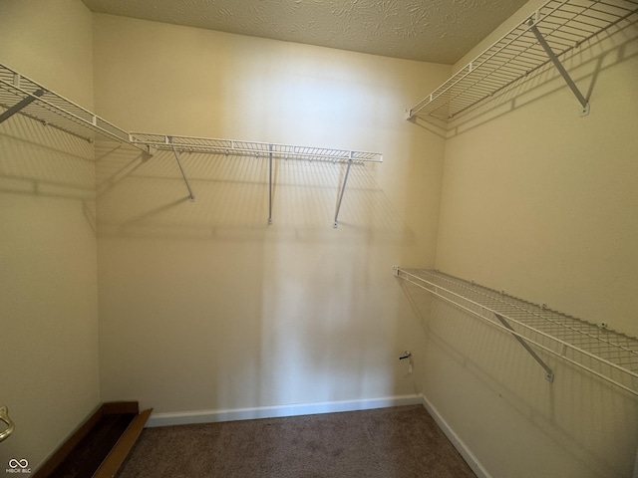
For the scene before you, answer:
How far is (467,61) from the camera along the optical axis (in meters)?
1.51

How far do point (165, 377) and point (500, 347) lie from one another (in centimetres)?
210

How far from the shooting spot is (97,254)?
141 cm

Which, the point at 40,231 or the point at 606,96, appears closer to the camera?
the point at 606,96

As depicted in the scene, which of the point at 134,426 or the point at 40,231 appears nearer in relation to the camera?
the point at 40,231

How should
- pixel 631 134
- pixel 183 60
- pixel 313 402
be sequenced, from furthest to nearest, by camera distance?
pixel 313 402, pixel 183 60, pixel 631 134

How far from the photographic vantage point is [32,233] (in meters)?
1.05

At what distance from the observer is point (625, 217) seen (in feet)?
2.54

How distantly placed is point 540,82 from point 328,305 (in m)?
1.69

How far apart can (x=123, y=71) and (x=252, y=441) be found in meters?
2.46

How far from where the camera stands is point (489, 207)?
4.28ft

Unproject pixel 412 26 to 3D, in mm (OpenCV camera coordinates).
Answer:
(547, -1250, 1306)

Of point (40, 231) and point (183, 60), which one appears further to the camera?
point (183, 60)

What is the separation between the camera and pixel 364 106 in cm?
158

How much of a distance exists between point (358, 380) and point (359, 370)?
3.2 inches

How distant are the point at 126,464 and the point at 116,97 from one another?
216 centimetres

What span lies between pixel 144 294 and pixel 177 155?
0.93m

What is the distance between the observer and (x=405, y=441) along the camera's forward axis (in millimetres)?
1495

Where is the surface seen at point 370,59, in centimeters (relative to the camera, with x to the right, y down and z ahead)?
(36, -126, 156)

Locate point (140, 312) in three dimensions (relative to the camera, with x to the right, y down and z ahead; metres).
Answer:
(-1.18, 0.48, 1.47)

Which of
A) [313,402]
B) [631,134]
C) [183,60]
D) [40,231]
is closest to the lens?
[631,134]

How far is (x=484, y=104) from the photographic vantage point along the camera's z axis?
1.36 m

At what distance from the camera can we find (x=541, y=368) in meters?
1.02
